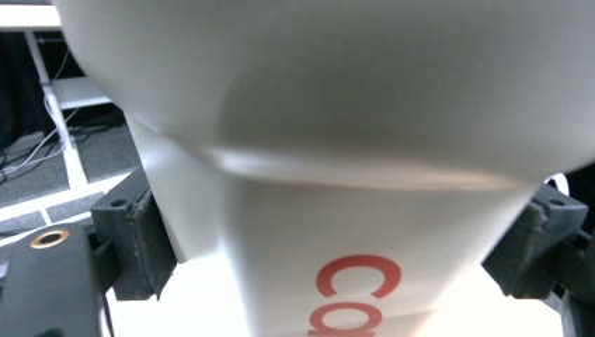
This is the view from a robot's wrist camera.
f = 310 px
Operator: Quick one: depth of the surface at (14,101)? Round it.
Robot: Around 154cm.
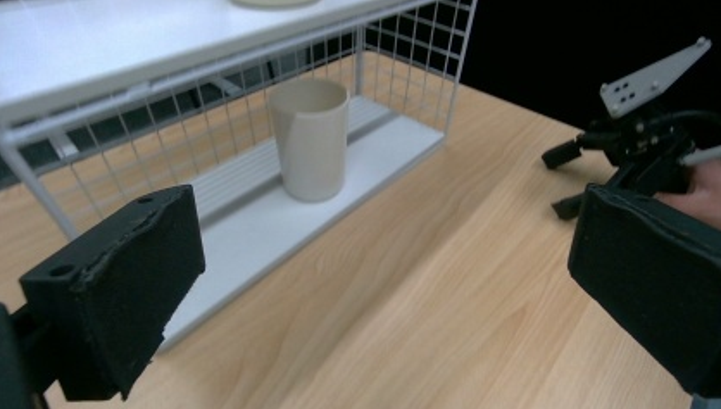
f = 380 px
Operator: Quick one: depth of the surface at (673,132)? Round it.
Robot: Around 34cm.
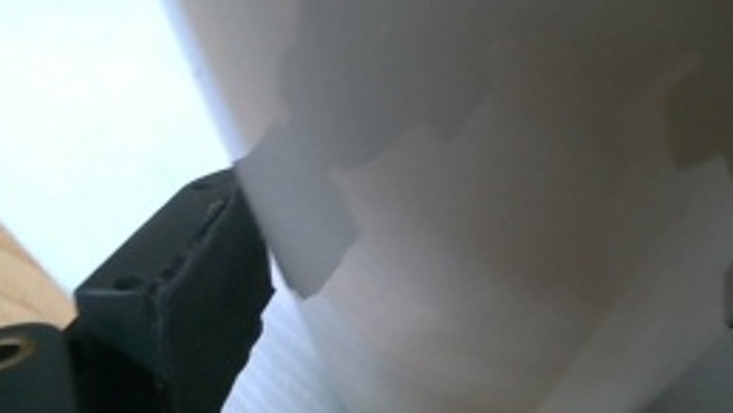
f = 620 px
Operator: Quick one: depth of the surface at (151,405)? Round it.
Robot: Around 7cm.
